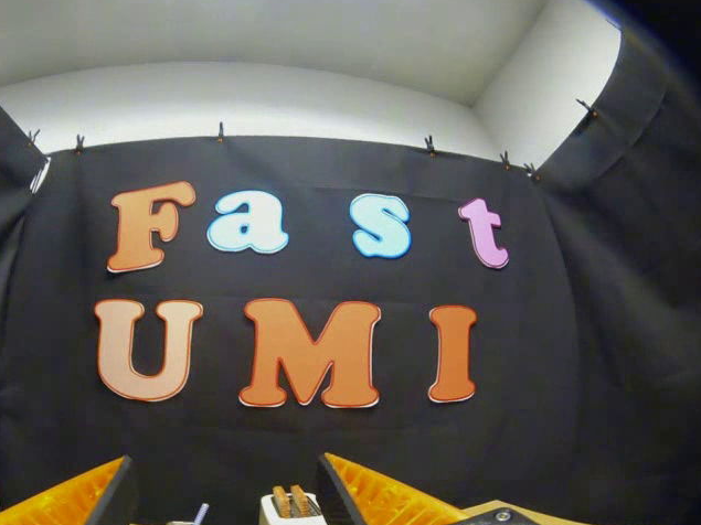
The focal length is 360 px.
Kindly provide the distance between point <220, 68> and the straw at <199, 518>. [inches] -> 105.2 in
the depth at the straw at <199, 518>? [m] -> 0.456 m
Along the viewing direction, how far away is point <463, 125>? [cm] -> 251.1 cm
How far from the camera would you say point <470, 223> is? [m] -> 1.192 m
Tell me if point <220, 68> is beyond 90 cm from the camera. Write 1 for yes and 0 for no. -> 1
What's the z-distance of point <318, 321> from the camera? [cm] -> 86.9 cm
